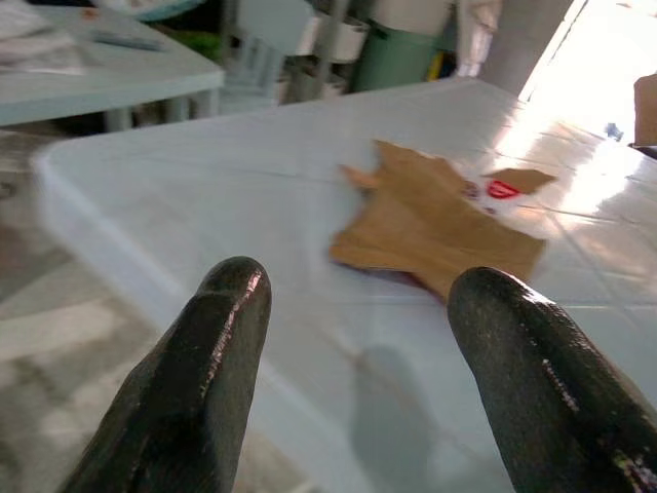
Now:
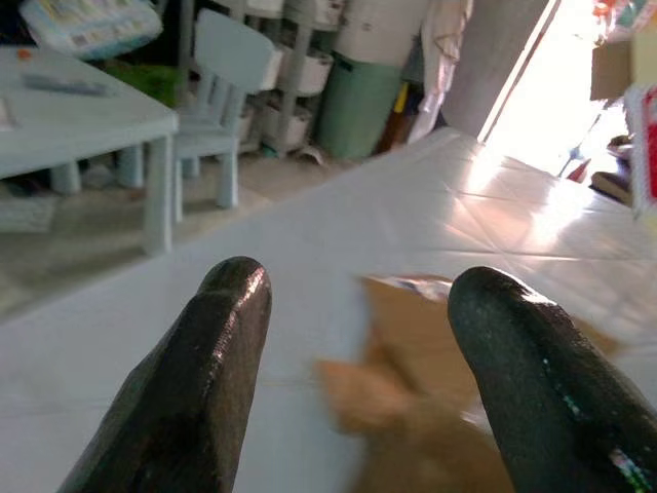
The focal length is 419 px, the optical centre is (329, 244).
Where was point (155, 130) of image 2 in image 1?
[203, 84]
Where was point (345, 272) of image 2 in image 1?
[365, 144]
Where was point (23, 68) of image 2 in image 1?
[88, 25]
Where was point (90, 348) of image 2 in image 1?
[198, 150]
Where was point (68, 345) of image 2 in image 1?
[184, 147]
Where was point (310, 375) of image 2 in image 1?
[336, 184]
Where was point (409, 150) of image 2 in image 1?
[430, 84]
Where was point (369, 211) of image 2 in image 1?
[387, 116]
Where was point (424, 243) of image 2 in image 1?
[430, 141]
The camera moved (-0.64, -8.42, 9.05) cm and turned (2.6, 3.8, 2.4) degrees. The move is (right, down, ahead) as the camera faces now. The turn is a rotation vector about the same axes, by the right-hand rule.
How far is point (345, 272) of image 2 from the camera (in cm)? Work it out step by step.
Same point in image 1: (365, 144)
Lens distortion: small
Without the rotation = (365, 144) rotated by (-2.6, -3.8, -2.4) degrees = (333, 163)
Shift in y = 163 − 272 = -109 px
Pixels from centre = 163 − 244 = -81 px
Depth = (focal length × move down − pixels from centre × move ahead) ÷ shift = (419 × (-8.42) − (-81) × 9.05) ÷ (-109) = (-3527.98 − (-733.05)) ÷ (-109) = -2794.93 ÷ (-109) = 25.6 cm
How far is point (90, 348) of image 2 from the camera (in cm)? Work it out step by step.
Same point in image 1: (198, 150)
Lens distortion: small
Without the rotation = (198, 150) rotated by (-2.6, -3.8, -2.4) degrees = (165, 174)
Shift in y = 174 − 348 = -174 px
Pixels from centre = 174 − 244 = -70 px
Depth = (focal length × move down − pixels from centre × move ahead) ÷ shift = (419 × (-8.42) − (-70) × 9.05) ÷ (-174) = (-3527.98 − (-633.5)) ÷ (-174) = -2894.48 ÷ (-174) = 16.6 cm
